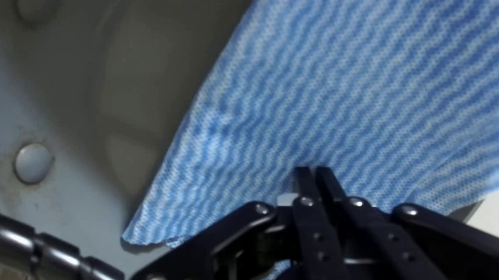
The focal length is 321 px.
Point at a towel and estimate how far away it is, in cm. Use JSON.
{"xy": [366, 96], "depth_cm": 14.0}
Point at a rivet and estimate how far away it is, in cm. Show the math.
Location: (33, 163)
Endpoints: (20, 182), (44, 146)
Apparent span = sqrt((44 - 20)^2 + (182 - 146)^2) = 43 px
Actual span: about 1.5 cm
Depth = focal length * actual span / apparent span = 321 * 1.5 / 43 = 11.2 cm
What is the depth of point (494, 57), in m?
0.129
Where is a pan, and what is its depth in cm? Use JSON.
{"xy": [69, 100], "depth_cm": 12.8}
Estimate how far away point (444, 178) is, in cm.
15.6
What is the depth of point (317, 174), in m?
0.160
